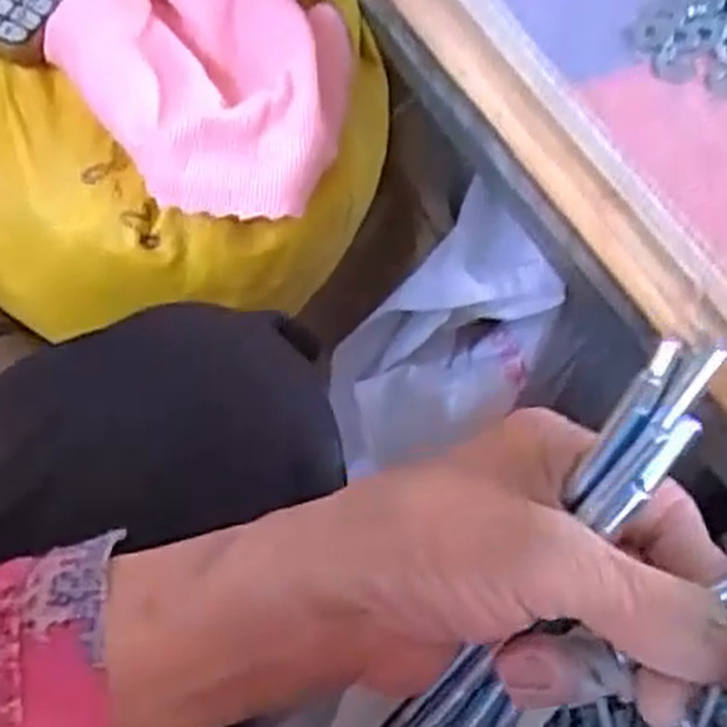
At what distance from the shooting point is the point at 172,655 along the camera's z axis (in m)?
0.263

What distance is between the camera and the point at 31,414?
0.352 metres

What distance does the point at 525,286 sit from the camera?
0.549 metres

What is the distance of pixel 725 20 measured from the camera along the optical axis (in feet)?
1.492

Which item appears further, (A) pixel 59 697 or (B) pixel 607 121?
(B) pixel 607 121

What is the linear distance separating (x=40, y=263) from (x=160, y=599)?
0.271 m

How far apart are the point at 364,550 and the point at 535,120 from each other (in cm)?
23.5

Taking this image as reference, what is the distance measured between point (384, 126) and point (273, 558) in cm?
34.2

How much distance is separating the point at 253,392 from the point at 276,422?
14 mm

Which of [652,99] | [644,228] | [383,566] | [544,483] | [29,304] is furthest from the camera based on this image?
[29,304]

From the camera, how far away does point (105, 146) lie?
1.542 ft

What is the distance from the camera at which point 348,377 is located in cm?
64.8

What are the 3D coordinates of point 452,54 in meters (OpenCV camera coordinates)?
(0.038, -0.135, 0.423)

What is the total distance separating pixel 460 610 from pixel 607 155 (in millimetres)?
224

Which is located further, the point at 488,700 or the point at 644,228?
the point at 644,228

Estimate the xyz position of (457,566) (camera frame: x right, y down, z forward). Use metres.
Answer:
(0.024, 0.052, 0.251)

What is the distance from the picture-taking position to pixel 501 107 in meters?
0.429

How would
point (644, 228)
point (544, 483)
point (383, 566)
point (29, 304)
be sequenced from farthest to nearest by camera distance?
point (29, 304), point (644, 228), point (544, 483), point (383, 566)

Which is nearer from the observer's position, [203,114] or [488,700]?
[488,700]

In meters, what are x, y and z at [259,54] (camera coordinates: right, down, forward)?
(-0.053, -0.157, 0.487)

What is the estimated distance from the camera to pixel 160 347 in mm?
361

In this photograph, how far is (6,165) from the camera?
48.1 centimetres

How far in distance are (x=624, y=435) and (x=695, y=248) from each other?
0.489 feet
